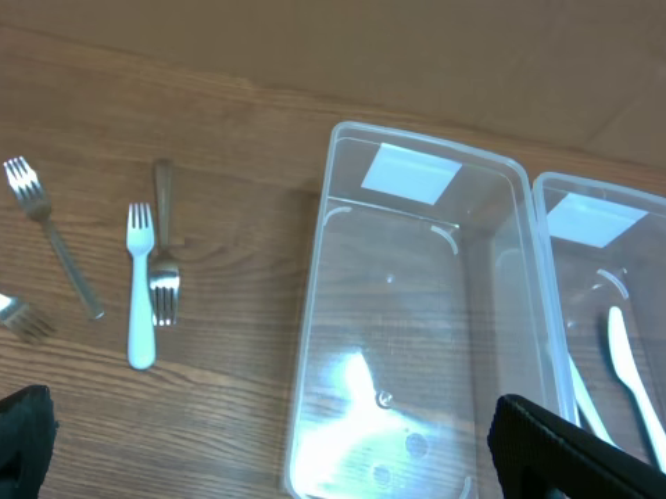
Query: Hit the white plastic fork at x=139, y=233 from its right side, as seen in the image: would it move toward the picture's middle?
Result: no
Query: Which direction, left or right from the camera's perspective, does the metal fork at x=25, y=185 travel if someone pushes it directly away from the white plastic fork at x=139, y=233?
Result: left
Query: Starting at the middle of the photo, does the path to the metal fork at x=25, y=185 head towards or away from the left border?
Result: towards
